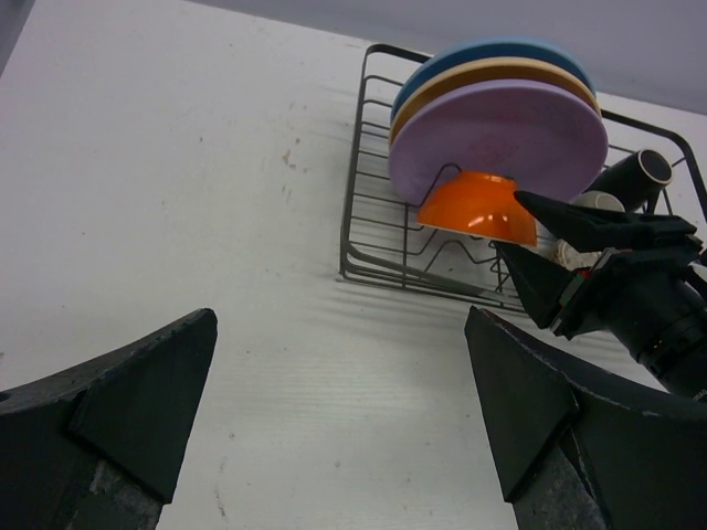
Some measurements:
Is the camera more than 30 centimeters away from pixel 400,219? yes
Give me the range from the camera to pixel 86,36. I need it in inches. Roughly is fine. 19 inches
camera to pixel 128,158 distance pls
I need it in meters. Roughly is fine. 0.44 meters
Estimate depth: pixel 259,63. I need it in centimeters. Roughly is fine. 54 centimeters
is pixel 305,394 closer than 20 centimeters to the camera no
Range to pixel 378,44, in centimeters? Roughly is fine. 60 centimeters
